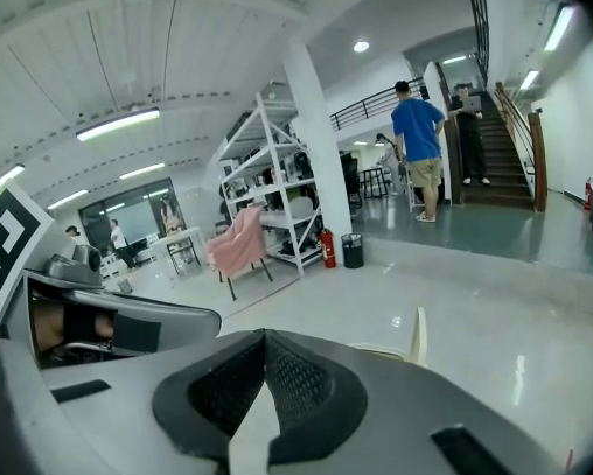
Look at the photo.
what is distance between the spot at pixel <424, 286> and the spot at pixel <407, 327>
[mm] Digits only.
502
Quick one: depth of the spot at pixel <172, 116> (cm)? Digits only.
238.1
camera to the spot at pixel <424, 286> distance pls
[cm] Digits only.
132.6
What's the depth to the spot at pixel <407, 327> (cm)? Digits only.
100.4
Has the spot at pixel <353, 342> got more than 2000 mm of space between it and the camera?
No.
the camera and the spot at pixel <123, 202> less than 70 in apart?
No.
